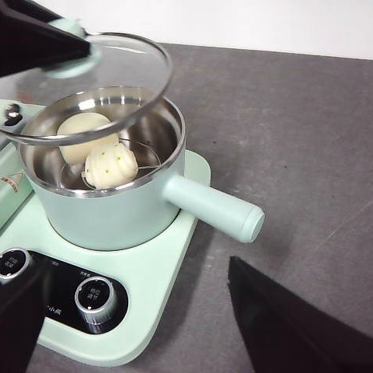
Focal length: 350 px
[request] For this frame, decide whether the end effector is aligned with the pot at (117, 211) to within 4cm.
[a] Yes
[b] No
[reply] [b] No
[request] What forward distance along the tool axis separates the fingertips from the pot at (117, 211)?
[a] 17cm
[b] 8cm
[c] 35cm
[d] 73cm
[reply] [a] 17cm
